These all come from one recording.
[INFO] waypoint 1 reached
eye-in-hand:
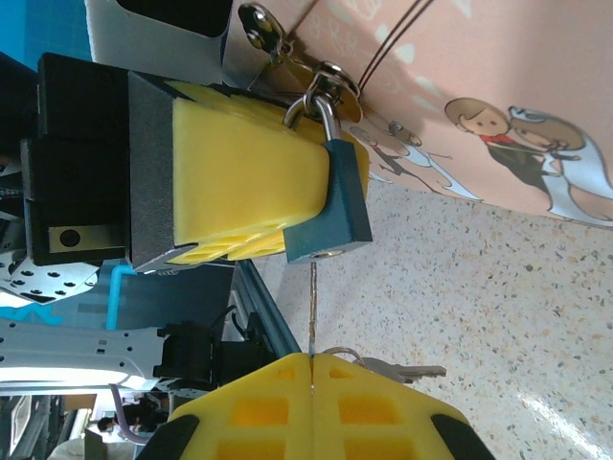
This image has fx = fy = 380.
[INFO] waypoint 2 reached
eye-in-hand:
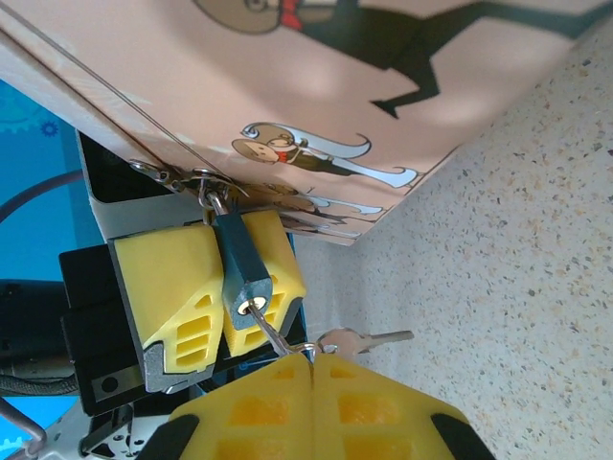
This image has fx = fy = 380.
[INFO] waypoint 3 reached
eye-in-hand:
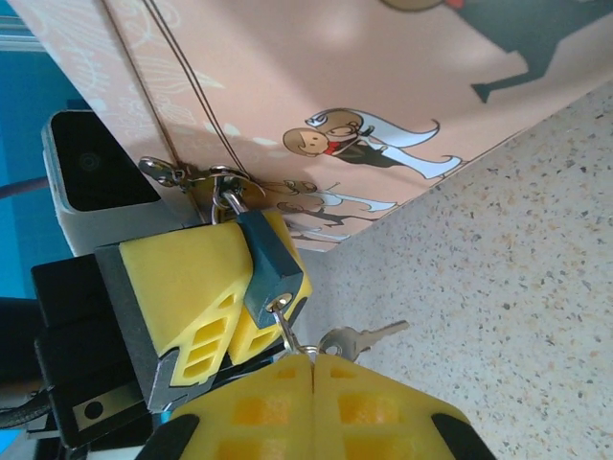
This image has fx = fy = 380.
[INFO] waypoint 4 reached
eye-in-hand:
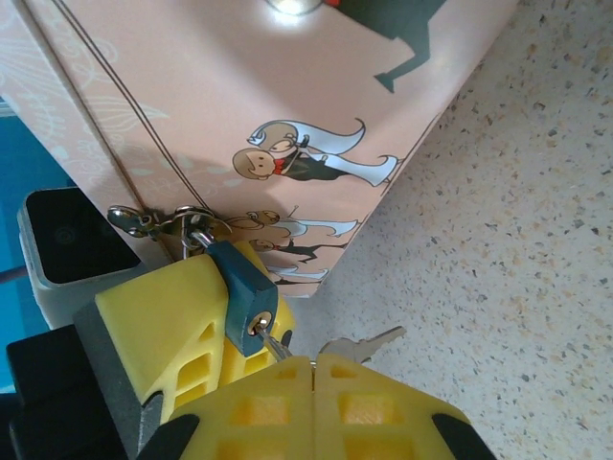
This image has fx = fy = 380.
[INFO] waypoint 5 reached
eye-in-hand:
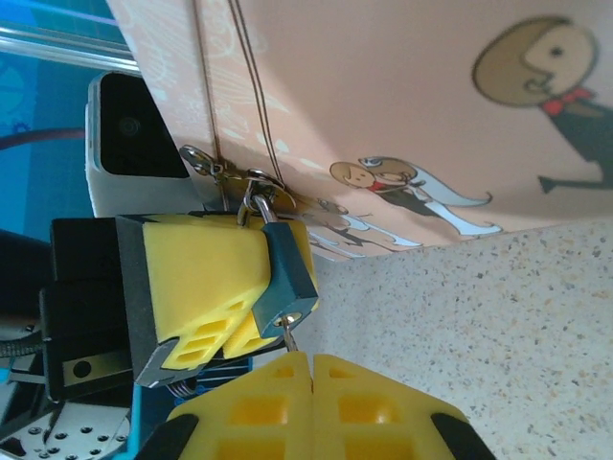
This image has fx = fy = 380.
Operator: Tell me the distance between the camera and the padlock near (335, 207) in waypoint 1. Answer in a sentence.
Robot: The padlock near (335, 207) in waypoint 1 sits 8.2 centimetres from the camera.
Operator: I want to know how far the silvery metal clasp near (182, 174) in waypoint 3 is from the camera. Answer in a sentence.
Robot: The distance between the lens and the silvery metal clasp near (182, 174) in waypoint 3 is 10.7 centimetres.
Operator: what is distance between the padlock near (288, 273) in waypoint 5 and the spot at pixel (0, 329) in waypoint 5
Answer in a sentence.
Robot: From the padlock near (288, 273) in waypoint 5 to the spot at pixel (0, 329) in waypoint 5 it is 17.7 centimetres.
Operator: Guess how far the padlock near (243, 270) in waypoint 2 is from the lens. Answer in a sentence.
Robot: The distance from the camera to the padlock near (243, 270) in waypoint 2 comes out to 9.4 centimetres.
